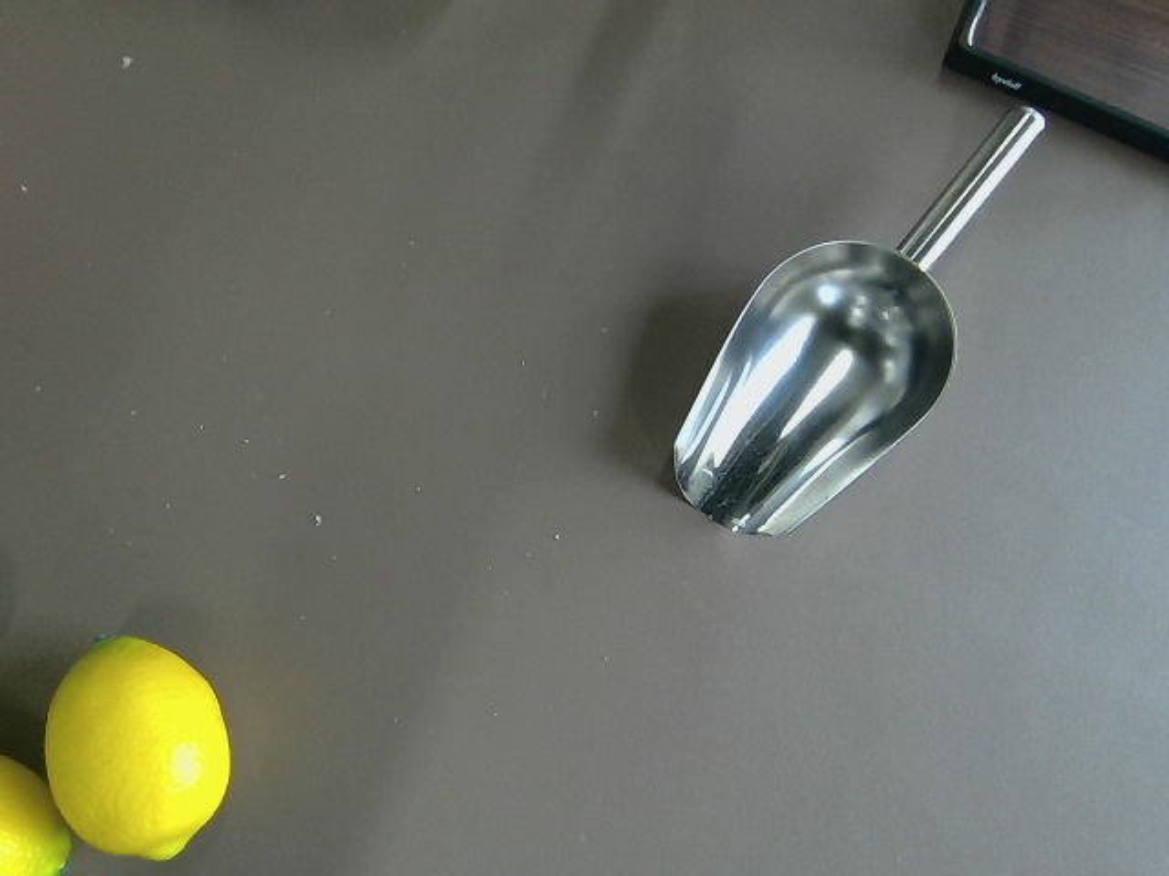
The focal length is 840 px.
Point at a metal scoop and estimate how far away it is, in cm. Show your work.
Pixel: (833, 360)
Edge pixels: (807, 250), (944, 386)
Span in pixels = sqrt((944 - 807)**2 + (386 - 250)**2) = 193 px
Actual span ~ 8.8 cm
Distance from the camera = focal length * actual span / span in pixels = 840 * 8.8 / 193 = 38.3 cm
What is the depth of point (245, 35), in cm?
43.4
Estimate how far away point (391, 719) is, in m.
0.39
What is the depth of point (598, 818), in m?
0.39
